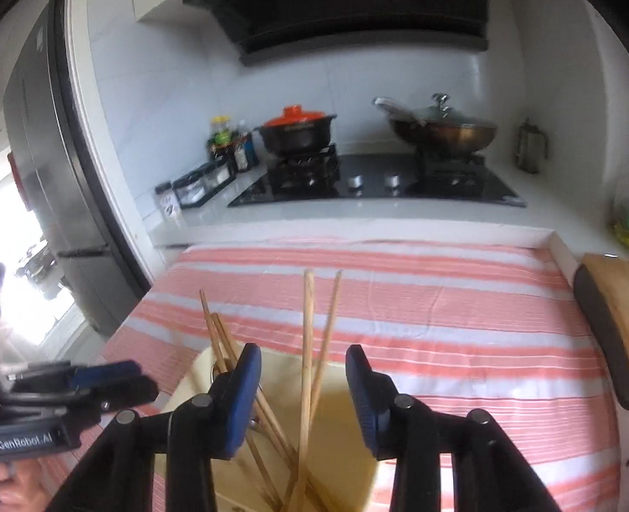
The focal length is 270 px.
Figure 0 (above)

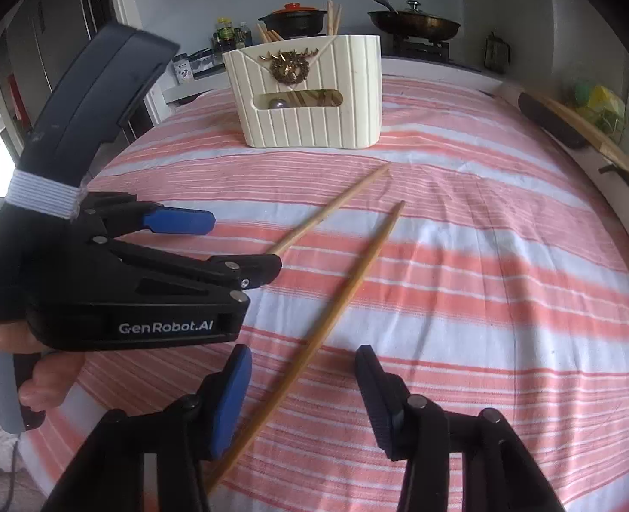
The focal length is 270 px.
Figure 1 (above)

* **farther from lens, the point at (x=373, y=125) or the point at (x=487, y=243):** point at (x=373, y=125)
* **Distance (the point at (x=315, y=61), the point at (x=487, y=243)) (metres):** 0.213
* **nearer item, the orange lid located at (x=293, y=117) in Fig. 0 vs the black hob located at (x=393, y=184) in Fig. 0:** black hob
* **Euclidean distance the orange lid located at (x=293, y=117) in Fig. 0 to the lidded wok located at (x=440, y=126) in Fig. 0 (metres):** 0.394
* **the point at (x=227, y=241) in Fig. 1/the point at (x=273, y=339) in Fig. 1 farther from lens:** point at (x=227, y=241) in Fig. 1
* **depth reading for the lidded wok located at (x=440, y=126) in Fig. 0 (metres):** 0.505
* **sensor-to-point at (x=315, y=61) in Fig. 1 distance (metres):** 0.198
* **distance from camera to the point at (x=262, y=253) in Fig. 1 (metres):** 0.175
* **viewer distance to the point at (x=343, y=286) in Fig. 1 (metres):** 0.151
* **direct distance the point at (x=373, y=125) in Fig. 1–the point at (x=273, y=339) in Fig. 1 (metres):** 0.232
